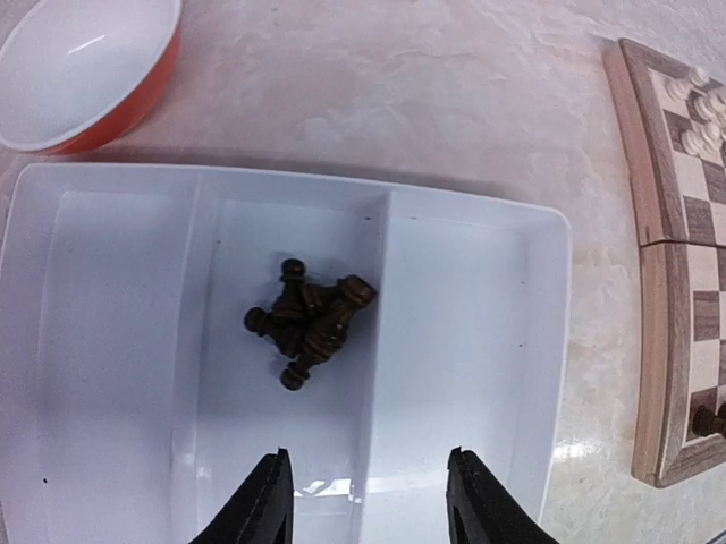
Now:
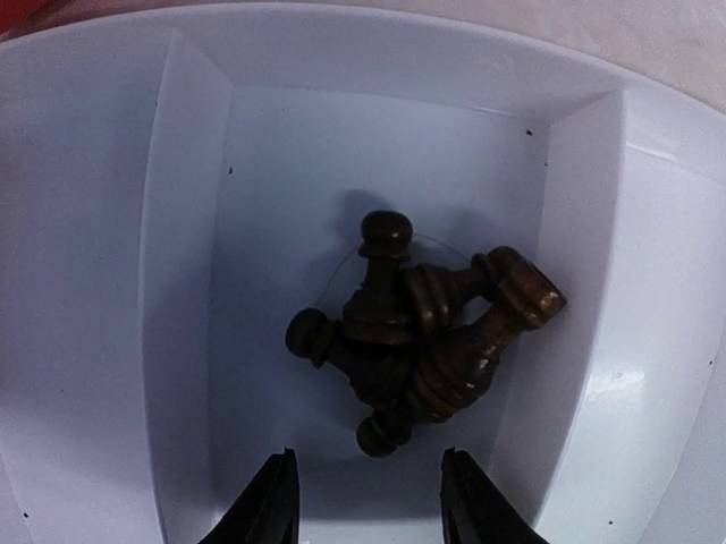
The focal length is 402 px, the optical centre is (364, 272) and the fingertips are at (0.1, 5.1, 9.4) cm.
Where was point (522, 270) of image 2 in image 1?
[353, 280]
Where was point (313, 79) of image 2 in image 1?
[260, 197]
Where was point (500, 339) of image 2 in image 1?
[346, 314]
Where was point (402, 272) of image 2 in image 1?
[299, 286]
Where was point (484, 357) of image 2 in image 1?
[339, 323]
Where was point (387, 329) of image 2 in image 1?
[291, 310]
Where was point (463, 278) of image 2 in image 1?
[330, 289]
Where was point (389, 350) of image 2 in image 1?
[292, 323]
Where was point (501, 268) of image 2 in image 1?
[345, 281]
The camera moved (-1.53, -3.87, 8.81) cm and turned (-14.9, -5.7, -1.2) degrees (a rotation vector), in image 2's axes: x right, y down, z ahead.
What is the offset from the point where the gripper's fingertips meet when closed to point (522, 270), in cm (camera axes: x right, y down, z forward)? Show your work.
In image 1: (353, 280)
Lens distortion: too large to triangulate
Estimated depth: about 8.3 cm
Right of the camera: about 3.4 cm
Down from the camera: about 0.0 cm
Offset = (right, down, depth) - fingertips = (3.4, 0.0, 8.3) - (0.1, 5.1, 9.4) = (3.3, -5.1, -1.1) cm
Would the fingertips close on that exact spot? no
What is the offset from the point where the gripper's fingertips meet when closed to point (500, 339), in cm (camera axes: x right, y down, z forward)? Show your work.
In image 1: (346, 314)
Lens distortion: small
With the camera's turn undone = (346, 314) rotated by (14.9, 5.7, 1.2) degrees = (386, 209)
Parallax in y = 209 - 339 = -130 px
Pixels from centre = 209 - 272 = -63 px
Depth = (focal length * move down - pixels from centre * move ahead) / parallax = (402 * (-3.87) - (-63) * 8.81) / (-130) = (-1555.74 - (-555.03)) / (-130) = -1000.71 / (-130) = 7.7 cm
Right of the camera: about 2.7 cm
Down from the camera: about 1.4 cm
Offset = (right, down, depth) - fingertips = (2.7, 1.4, 7.7) - (0.1, 5.1, 9.4) = (2.6, -3.7, -1.7) cm
Would the fingertips close on that exact spot? no
